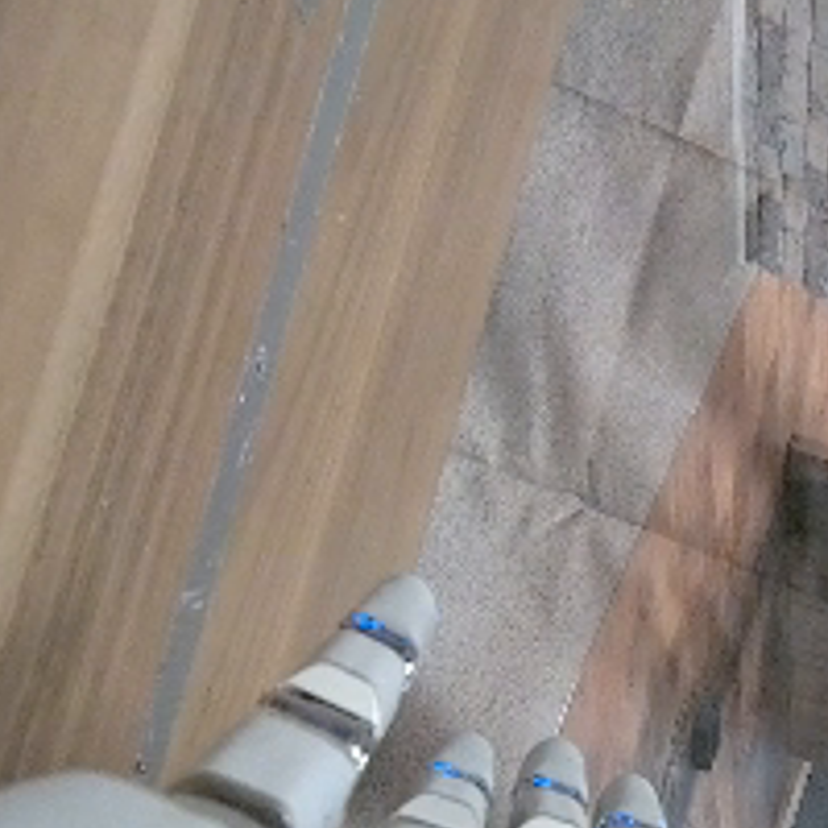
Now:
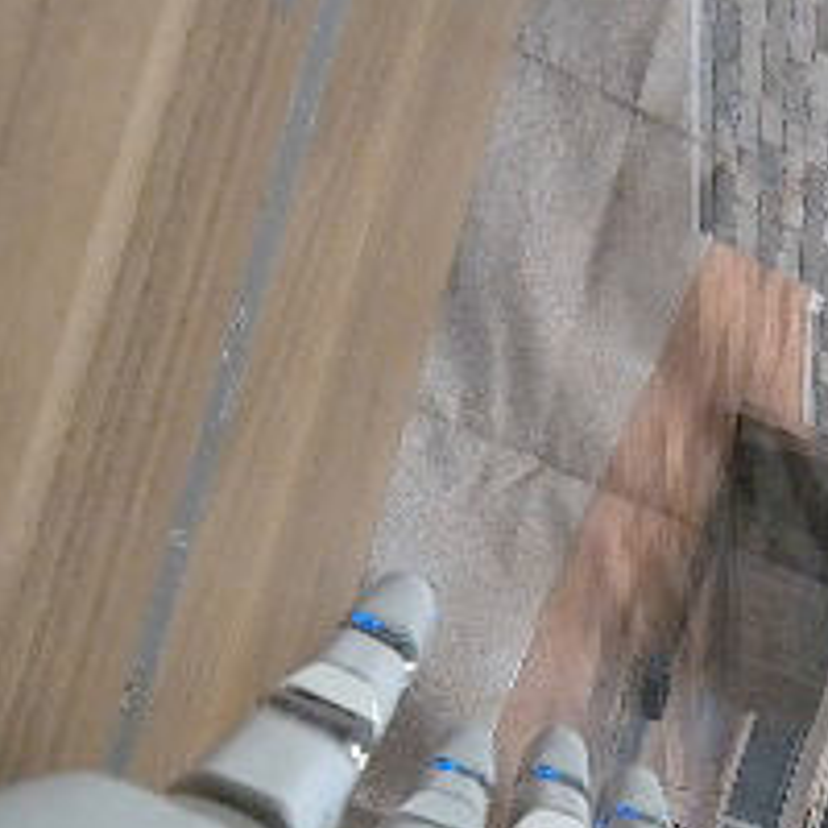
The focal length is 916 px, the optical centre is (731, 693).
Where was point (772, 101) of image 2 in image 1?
[817, 125]
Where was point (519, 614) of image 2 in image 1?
[563, 662]
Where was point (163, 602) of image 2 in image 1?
[175, 670]
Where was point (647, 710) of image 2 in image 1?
[698, 759]
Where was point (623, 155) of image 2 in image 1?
[665, 186]
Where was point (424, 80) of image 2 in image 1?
[459, 107]
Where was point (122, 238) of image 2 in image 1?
[114, 265]
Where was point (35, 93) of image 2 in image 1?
out of view
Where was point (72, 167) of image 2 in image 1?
[49, 182]
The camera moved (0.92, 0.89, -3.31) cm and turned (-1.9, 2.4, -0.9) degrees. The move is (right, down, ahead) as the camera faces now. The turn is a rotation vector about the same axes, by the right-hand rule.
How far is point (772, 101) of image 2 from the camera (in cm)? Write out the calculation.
In image 1: (817, 125)
Lens distortion: small, but non-square pixels can throw off triangulation
Depth ≈ 61.2 cm
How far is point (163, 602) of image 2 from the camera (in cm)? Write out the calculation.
In image 1: (175, 670)
Lens distortion: small
Without the rotation = (175, 670) rotated by (1.9, -2.4, 0.9) degrees = (121, 629)
Shift in x = 121 - 163 = -42 px
Pixels from centre = 121 - 731 = -610 px
Depth = (focal length · move right - pixels from centre · move ahead) / shift = (916 · 0.92 - (-610) · (-3.31)) / (-42) = (842.72 - 2019.1) / (-42) = -1176.38 / (-42) = 28.0 cm
